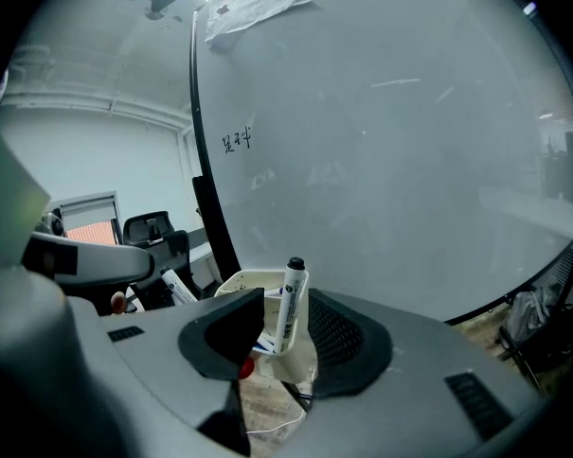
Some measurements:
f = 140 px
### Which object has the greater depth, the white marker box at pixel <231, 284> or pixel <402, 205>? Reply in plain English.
The white marker box at pixel <231, 284>, by depth.

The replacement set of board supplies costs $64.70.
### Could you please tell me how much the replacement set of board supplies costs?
The replacement set of board supplies costs $64.70.

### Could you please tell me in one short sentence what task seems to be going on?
A gripper seems to be picking up or putting away a whiteboard marker.

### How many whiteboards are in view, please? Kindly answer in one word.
One

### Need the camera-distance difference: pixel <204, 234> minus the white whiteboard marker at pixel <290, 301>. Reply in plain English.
Close to 202.6 cm.

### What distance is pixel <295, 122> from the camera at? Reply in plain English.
The camera is 13.9 cm from pixel <295, 122>.

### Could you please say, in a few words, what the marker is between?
The gripper's two black fingers

